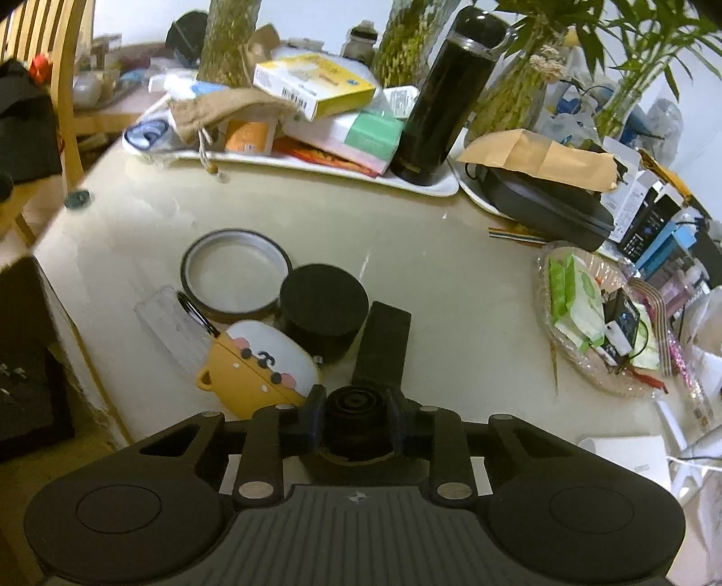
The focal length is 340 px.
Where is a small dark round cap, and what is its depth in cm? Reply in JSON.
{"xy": [321, 302], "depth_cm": 20.7}
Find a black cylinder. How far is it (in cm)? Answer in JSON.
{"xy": [477, 39], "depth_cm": 24.7}
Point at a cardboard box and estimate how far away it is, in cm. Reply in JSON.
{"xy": [319, 86], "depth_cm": 30.4}
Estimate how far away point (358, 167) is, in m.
0.365
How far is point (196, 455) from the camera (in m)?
0.064
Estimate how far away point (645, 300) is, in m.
0.363
